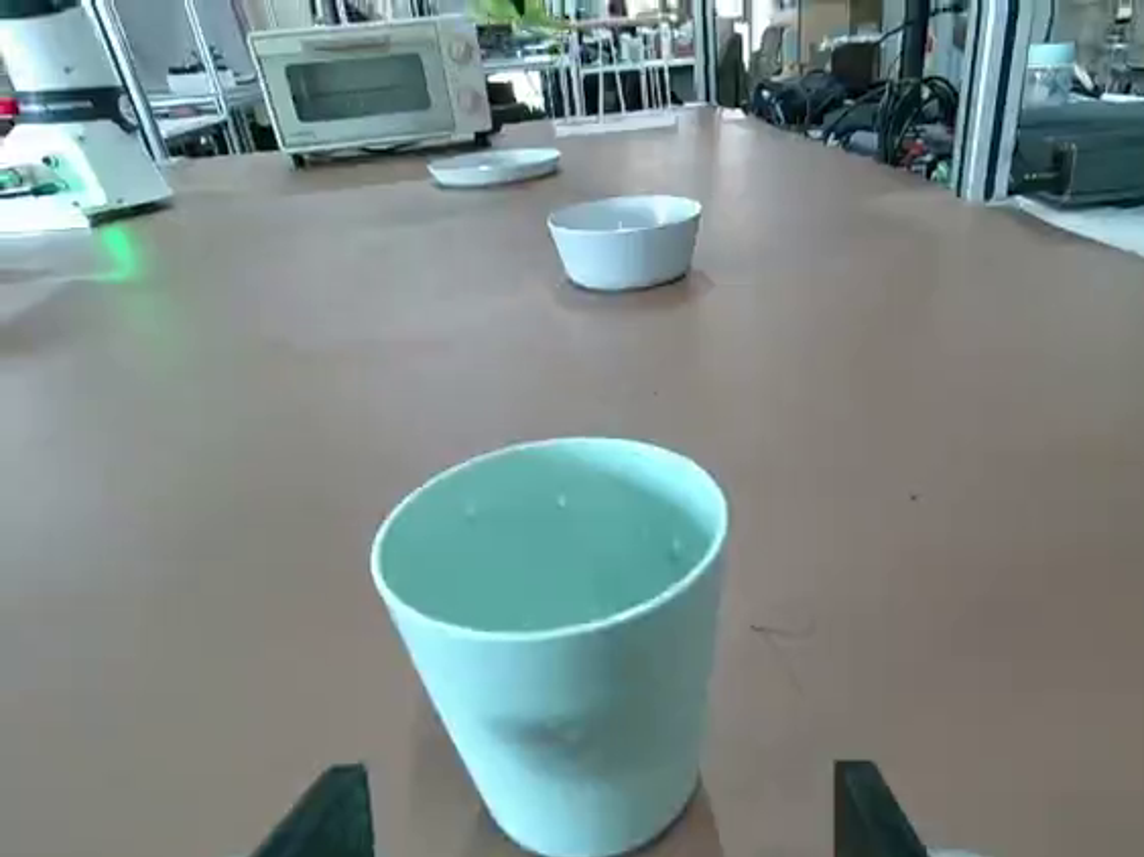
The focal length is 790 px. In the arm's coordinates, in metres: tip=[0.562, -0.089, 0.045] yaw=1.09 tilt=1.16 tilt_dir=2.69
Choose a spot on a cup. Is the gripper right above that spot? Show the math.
Cup: at (559, 640)
Spot straight below the gripper: (609, 765)
Gap right in the picture ≈ -0.006 m
Gap up in the picture ≈ 0.000 m
Picture right, in the arm's axes = (cos(yaw), sin(yaw)) = (cos(1.09), sin(1.09)) = (0.462, 0.887)
Picture up, in the arm's axes = (-sin(yaw), cos(yaw)) = (-0.887, 0.462)
Move = gap right × picture right + gap up × picture up = -0.006 × (0.462, 0.887) + 0.000 × (-0.887, 0.462) = (-0.003, -0.005) m
New position = tip + move = (0.562, -0.089) + (-0.003, -0.005) = (0.559, -0.094) m
Distance to move = √((-0.003)² + (-0.005)²) = 0.006 m
Lined up (within 0.02 m)? 0.006 < 0.02, so yes
